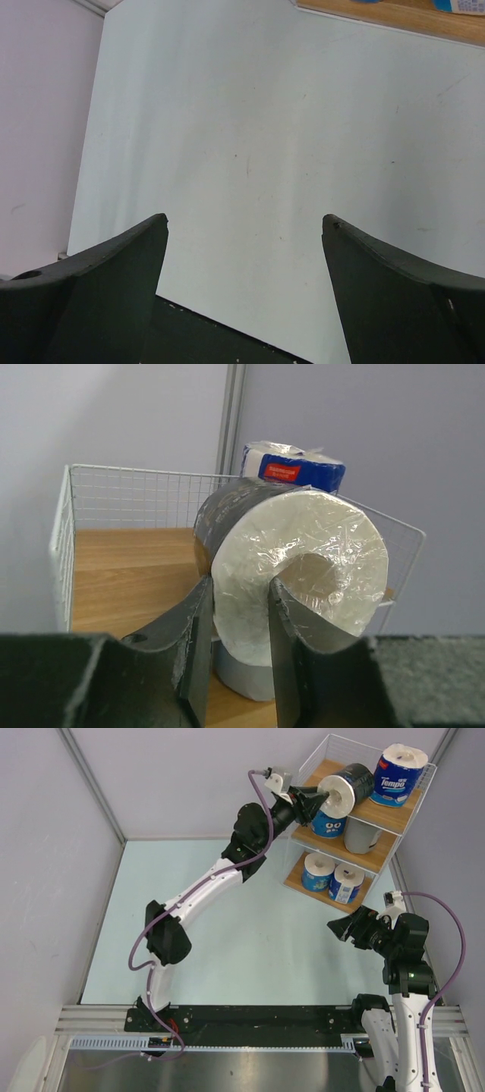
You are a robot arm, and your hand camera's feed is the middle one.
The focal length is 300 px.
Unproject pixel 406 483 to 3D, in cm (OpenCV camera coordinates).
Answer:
(21.8, -8.7, 39.9)

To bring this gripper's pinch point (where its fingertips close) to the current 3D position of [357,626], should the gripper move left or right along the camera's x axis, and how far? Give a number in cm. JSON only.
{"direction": "right", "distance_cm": 6.6}

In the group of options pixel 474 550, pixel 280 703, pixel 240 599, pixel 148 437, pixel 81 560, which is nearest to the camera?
pixel 280 703

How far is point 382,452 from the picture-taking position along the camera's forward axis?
414mm

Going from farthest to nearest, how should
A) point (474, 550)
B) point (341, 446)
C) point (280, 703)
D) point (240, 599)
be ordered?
point (341, 446)
point (474, 550)
point (240, 599)
point (280, 703)

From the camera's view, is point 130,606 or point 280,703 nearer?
point 280,703

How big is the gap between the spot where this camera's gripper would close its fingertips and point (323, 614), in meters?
0.050

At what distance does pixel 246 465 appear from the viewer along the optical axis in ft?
1.010

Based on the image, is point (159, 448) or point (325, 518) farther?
point (159, 448)

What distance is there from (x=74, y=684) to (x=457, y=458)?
1.419 feet

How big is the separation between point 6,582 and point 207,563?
453mm

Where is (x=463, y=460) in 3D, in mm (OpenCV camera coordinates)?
(256, -104, 343)

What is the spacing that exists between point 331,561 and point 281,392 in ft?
1.578

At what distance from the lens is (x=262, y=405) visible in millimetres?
583

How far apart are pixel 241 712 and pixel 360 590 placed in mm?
240

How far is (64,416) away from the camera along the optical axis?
0.426 m

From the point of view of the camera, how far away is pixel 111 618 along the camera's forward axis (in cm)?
20.2

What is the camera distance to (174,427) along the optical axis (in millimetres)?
551

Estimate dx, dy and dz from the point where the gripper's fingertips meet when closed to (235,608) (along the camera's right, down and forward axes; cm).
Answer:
(-0.3, 1.2, 0.0)

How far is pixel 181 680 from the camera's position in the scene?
75mm

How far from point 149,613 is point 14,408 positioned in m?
0.370

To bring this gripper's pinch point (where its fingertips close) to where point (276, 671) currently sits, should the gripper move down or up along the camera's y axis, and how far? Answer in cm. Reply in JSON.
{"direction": "down", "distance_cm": 2.4}

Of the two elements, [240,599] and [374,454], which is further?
[374,454]

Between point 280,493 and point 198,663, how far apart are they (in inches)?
3.62

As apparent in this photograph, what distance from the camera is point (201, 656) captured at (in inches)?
4.01

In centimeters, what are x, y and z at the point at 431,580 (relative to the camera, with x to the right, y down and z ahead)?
(25.9, 4.5, 40.8)

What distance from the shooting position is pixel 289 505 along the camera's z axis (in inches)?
5.88
